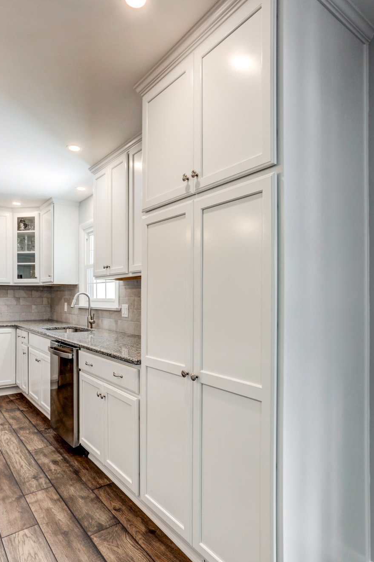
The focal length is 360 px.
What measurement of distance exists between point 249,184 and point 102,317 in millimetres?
2904

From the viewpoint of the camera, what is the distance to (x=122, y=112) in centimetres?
238

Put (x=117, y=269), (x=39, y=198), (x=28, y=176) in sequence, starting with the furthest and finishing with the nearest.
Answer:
(x=39, y=198) → (x=28, y=176) → (x=117, y=269)

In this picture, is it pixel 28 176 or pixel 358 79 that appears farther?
pixel 28 176

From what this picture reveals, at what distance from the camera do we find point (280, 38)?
126 centimetres

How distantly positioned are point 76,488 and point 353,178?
2449 millimetres

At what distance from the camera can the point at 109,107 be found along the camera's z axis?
2.32m

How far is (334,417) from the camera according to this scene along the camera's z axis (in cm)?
148

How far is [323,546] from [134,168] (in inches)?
97.7

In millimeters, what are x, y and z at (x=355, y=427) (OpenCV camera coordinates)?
(737, 644, 1597)

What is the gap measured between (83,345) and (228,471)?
1563mm

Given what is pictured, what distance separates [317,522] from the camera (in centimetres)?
139

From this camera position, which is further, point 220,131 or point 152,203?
point 152,203

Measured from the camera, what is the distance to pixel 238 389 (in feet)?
4.56

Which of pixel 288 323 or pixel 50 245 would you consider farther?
pixel 50 245

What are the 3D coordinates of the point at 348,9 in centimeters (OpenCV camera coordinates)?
(68, -114, 150)

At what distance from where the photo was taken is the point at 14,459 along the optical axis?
2.76 m

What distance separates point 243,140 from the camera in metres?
1.38

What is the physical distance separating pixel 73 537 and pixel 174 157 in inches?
79.9

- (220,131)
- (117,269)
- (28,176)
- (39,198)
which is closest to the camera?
(220,131)

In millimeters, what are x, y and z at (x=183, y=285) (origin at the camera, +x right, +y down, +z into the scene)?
(-17, 21, 1702)

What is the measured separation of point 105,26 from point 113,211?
4.90ft

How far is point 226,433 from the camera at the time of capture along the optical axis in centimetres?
146
